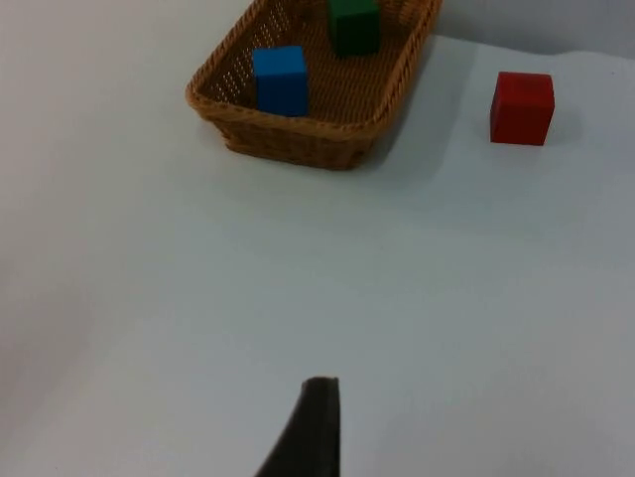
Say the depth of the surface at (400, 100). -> Depth: 552 millimetres.
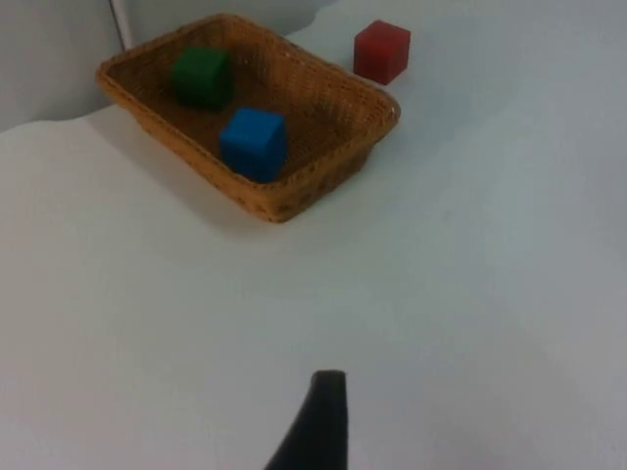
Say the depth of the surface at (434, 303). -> Depth: 514 millimetres.
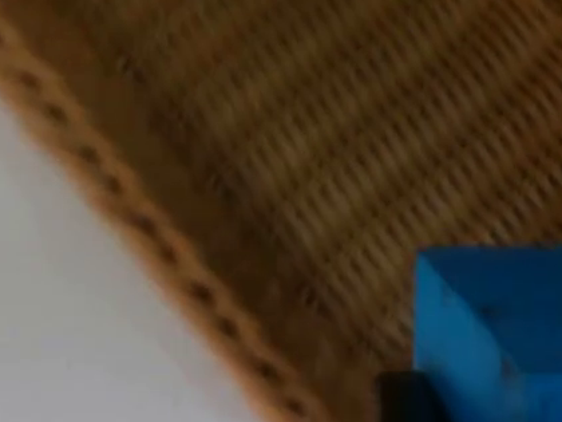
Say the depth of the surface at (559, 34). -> Depth: 286 millimetres.
